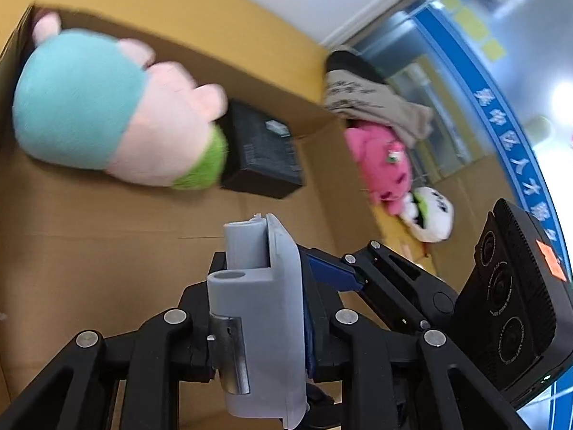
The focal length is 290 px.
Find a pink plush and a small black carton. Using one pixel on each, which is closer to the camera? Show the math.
Pink plush: at (384, 160), depth ≈ 55.8 cm
Small black carton: at (262, 155), depth ≈ 32.6 cm
Compare the depths: 32.6 < 55.8
Answer: small black carton
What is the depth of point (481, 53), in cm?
67.3
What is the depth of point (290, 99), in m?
0.382
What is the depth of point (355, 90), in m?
0.664
